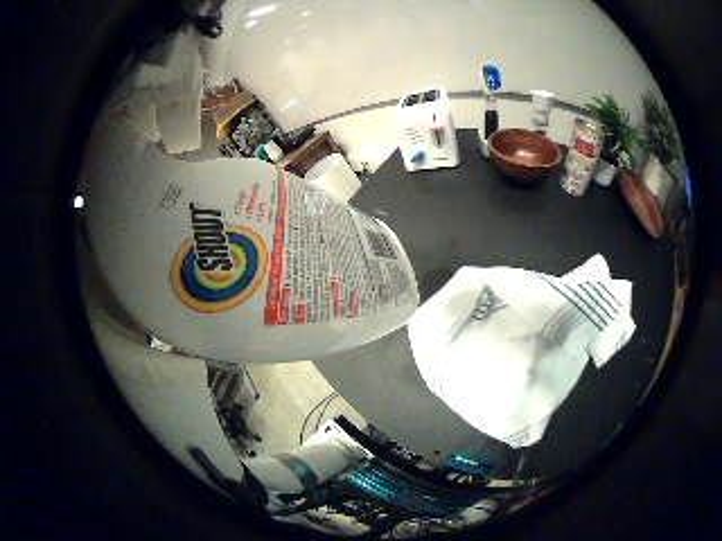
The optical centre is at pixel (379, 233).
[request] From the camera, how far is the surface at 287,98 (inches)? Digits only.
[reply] 39.6
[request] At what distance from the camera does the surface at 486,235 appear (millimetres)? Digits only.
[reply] 309
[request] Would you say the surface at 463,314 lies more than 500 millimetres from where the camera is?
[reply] No
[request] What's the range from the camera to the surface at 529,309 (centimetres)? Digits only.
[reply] 17.7
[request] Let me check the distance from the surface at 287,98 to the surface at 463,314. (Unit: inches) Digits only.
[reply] 65.6
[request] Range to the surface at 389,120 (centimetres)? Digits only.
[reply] 80.0
